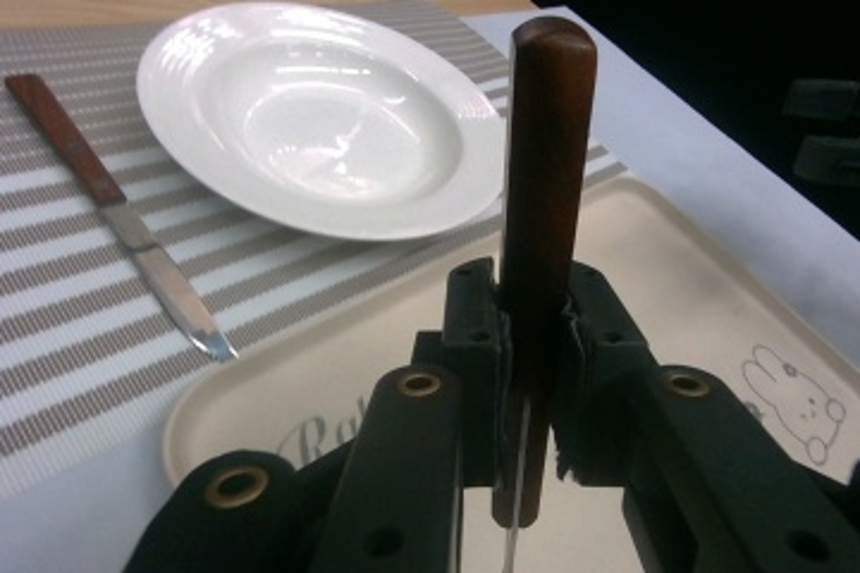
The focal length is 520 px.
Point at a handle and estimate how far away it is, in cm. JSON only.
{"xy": [553, 44], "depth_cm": 7.0}
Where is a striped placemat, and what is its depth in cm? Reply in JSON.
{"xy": [84, 364], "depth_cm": 20.7}
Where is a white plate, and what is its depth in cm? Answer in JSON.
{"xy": [314, 113], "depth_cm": 33.6}
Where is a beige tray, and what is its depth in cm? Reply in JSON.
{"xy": [278, 402], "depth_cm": 22.2}
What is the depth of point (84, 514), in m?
0.179
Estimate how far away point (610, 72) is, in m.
0.557
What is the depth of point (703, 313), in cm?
36.2
